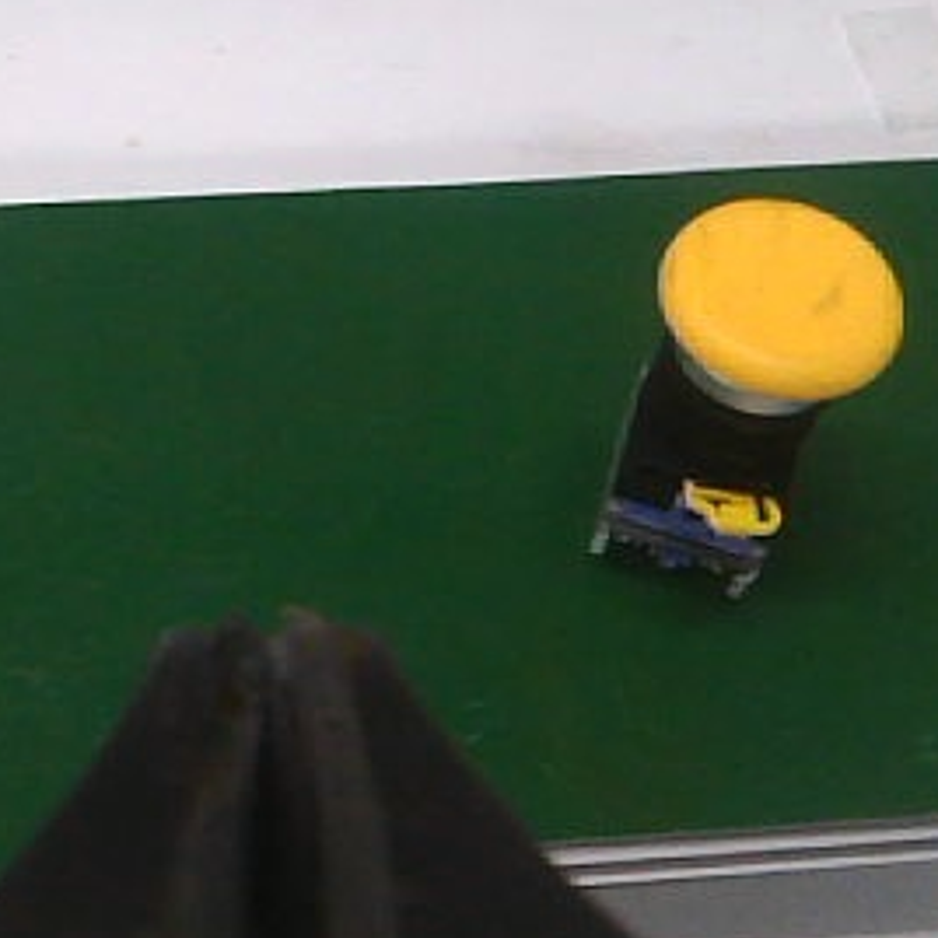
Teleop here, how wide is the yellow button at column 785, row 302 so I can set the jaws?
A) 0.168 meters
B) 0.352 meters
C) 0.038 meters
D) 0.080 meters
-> C
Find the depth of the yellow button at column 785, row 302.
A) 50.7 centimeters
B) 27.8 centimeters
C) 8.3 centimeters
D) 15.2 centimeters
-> B
